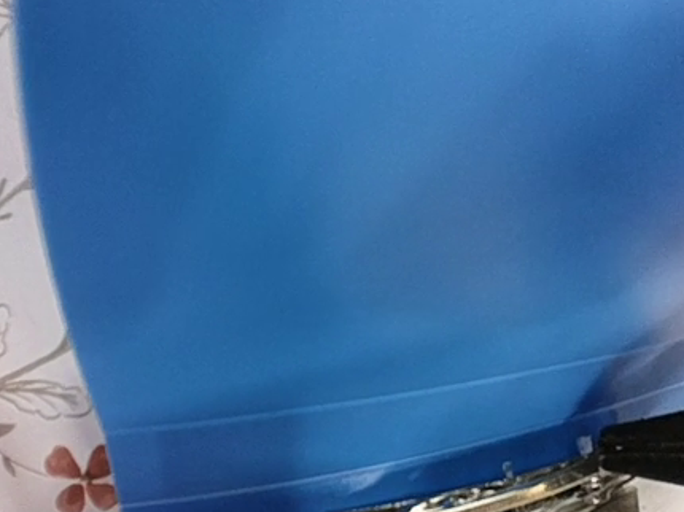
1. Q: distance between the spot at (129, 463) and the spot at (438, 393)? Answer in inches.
2.3 inches
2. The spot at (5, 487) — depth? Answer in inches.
3.0 inches
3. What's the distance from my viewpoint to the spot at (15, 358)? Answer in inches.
3.2 inches
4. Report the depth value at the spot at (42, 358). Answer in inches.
3.3 inches
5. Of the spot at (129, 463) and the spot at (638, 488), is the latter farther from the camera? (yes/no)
yes
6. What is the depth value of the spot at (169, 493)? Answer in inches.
3.4 inches
